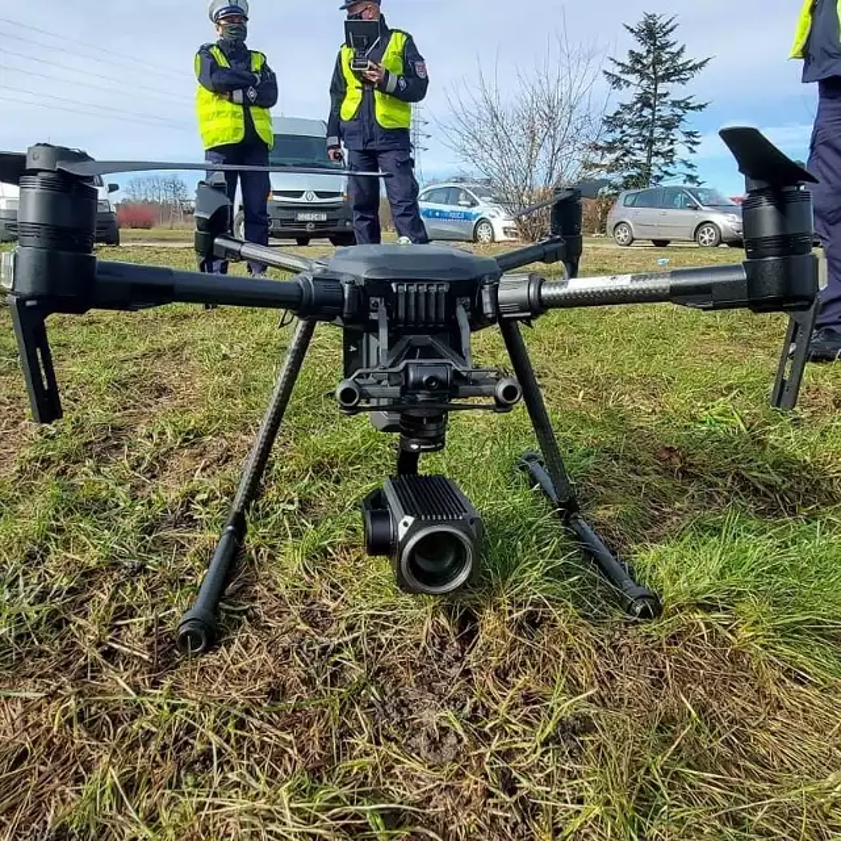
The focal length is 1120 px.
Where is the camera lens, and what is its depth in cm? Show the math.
Position in the image: (439, 561)
Edge pixels: (404, 569), (472, 552)
Span in the image = √((472 - 404)² + (569 - 552)²) = 70 px
Physical span ≈ 4.5 cm
Distance from the camera = focal length × physical span / span in the image = 1120 × 4.5 / 70 = 72.0 cm
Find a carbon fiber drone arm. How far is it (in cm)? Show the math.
Position in the image: (719, 284)
Edge pixels: (501, 316), (811, 221)
Span in the image = √((811 - 501)² + (316 - 221)²) = 324 px
Physical span ≈ 20.0 cm
Distance from the camera = focal length × physical span / span in the image = 1120 × 20.0 / 324 = 69.1 cm
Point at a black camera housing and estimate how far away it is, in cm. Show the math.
Position in the image: (425, 534)
Edge pixels: (383, 485), (471, 584)
Span in the image = √((471 - 383)² + (584 - 485)²) = 132 px
Physical span ≈ 8.5 cm
Distance from the camera = focal length × physical span / span in the image = 1120 × 8.5 / 132 = 72.1 cm
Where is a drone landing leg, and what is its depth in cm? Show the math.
Position in the image: (247, 494)
Edge pixels: (187, 655), (308, 321)
Span in the image = √((308 - 187)² + (655 - 321)²) = 355 px
Physical span ≈ 28.4 cm
Distance from the camera = focal length × physical span / span in the image = 1120 × 28.4 / 355 = 89.6 cm
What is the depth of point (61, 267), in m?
0.641
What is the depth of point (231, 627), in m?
0.895
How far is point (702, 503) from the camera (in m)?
1.123
